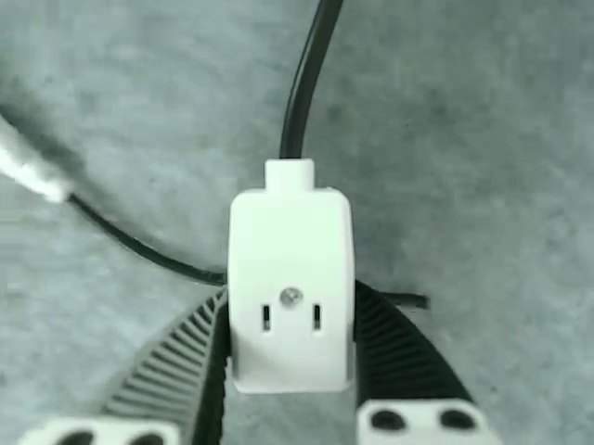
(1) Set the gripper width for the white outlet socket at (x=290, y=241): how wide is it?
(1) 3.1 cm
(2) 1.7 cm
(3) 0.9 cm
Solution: 1
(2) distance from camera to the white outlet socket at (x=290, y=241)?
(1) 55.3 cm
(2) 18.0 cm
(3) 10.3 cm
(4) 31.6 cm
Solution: 3
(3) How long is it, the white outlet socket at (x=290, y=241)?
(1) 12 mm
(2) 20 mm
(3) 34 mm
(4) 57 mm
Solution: 4
